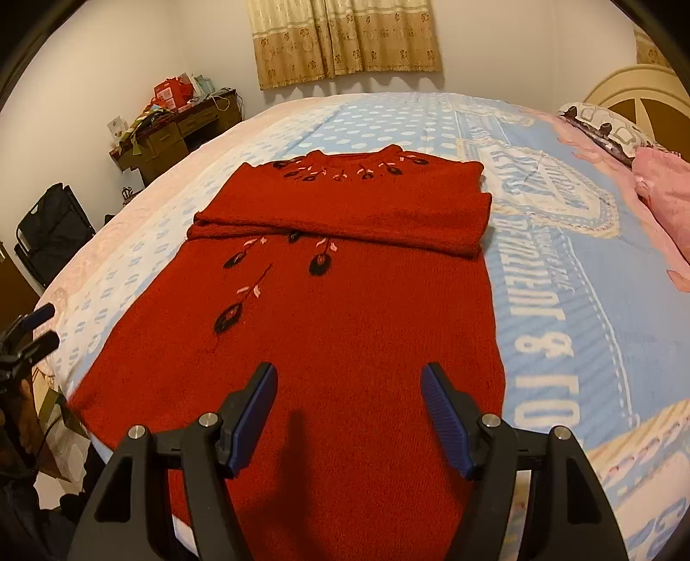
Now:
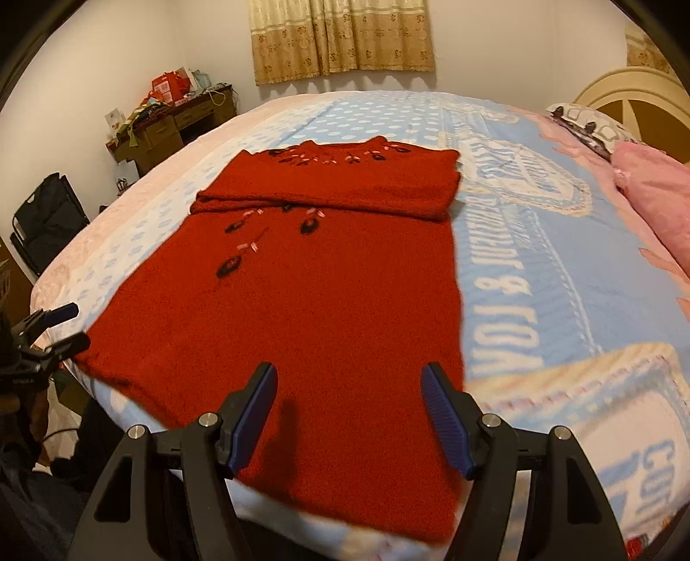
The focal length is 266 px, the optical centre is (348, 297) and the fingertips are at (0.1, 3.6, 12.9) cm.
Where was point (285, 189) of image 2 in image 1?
[291, 213]
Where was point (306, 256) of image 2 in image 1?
[318, 306]
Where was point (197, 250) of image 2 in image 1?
[194, 289]
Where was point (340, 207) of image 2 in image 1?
[355, 238]
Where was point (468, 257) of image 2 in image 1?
[505, 307]
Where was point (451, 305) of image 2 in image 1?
[491, 375]
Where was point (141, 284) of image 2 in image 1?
[136, 326]
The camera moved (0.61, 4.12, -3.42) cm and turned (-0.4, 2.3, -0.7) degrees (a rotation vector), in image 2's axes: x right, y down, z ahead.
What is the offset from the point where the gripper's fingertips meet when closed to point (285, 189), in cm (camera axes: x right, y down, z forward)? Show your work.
In image 1: (291, 213)
Lens distortion: too large to triangulate
Estimated depth ≈ 31.2 cm
Right of the camera ≈ -8.0 cm
Down from the camera ≈ -13.8 cm
Offset = (right, down, depth) - fingertips = (-8.0, -13.8, 31.2) - (0.1, 3.6, 12.9) = (-8.1, -17.4, 18.3) cm
Would closing now pinch that exact spot? no
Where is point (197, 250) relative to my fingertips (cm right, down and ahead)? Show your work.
In image 1: (194, 289)
Lens distortion: too large to triangulate
Estimated depth ≈ 25.8 cm
Right of the camera ≈ -16.8 cm
Down from the camera ≈ -5.2 cm
Offset = (right, down, depth) - fingertips = (-16.8, -5.2, 25.8) - (0.1, 3.6, 12.9) = (-16.9, -8.8, 12.9) cm
Would closing now pinch that exact spot? no
